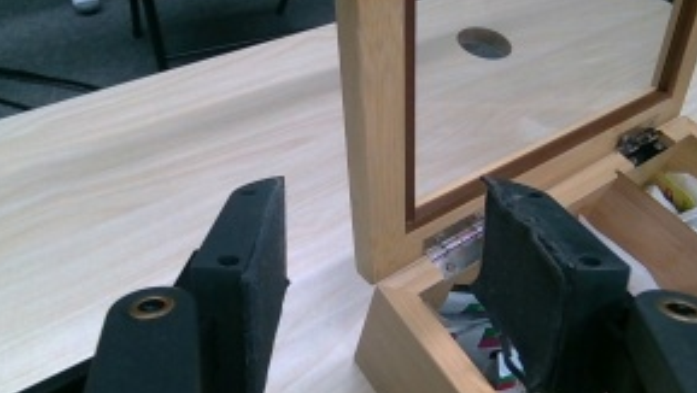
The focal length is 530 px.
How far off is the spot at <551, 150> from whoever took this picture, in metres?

0.253

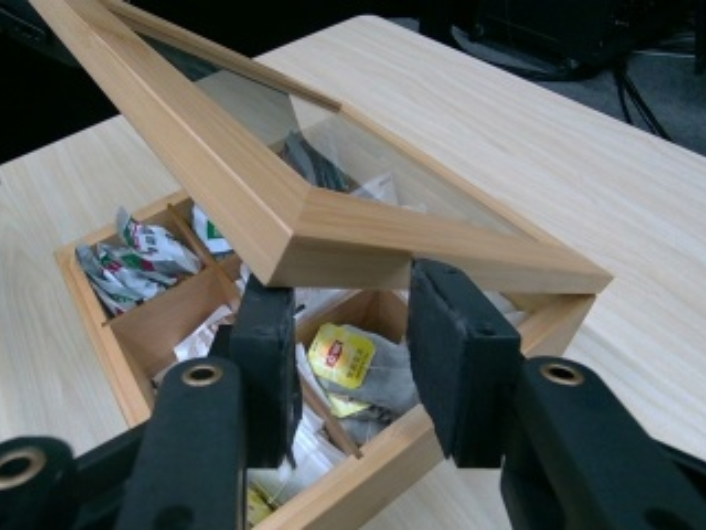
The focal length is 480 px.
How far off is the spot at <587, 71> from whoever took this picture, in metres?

1.704

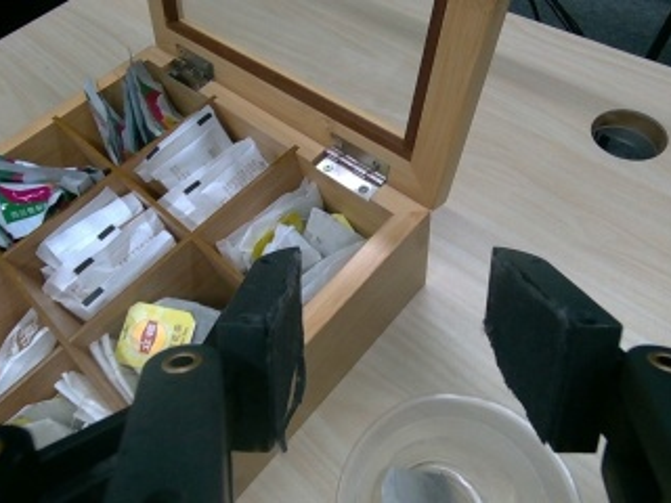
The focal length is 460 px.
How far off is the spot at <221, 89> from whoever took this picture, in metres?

0.273

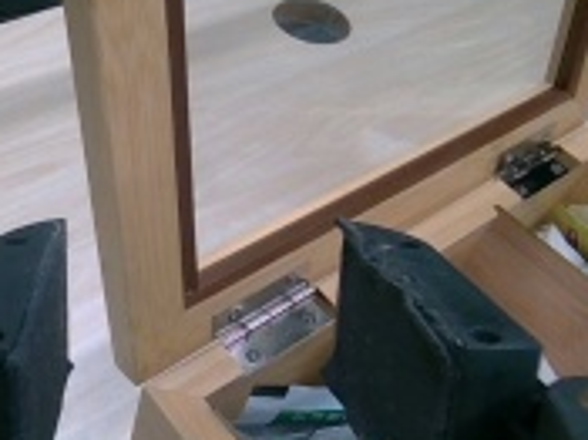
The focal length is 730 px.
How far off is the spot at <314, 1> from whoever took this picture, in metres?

0.194

